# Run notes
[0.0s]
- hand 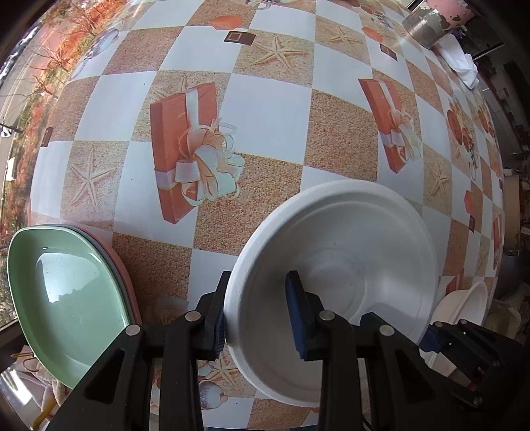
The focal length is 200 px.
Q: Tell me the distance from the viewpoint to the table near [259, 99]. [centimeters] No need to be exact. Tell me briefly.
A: Close to 12 centimetres.
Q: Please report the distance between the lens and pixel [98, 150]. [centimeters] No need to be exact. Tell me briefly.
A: Close to 11 centimetres.
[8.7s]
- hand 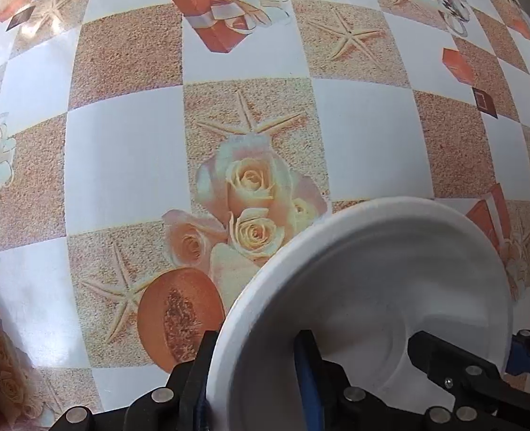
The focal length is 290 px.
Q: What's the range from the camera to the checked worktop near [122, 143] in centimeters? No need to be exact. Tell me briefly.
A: Estimated at 14 centimetres.
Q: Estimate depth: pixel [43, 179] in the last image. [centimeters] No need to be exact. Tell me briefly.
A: I'd say 14 centimetres.
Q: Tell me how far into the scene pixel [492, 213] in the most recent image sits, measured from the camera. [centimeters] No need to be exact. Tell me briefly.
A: 17 centimetres from the camera.
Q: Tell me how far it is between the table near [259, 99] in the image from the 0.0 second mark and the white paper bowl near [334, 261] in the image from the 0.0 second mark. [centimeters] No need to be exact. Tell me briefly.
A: About 12 centimetres.
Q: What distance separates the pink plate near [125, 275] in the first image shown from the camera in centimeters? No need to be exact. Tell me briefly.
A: Its depth is about 10 centimetres.
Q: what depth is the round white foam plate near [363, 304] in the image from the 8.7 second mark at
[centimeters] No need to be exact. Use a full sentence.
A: The camera is 12 centimetres from the round white foam plate near [363, 304] in the image from the 8.7 second mark.
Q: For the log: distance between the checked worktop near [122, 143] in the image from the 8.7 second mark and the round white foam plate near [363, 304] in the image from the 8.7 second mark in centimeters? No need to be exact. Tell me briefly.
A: Somewhere around 15 centimetres.
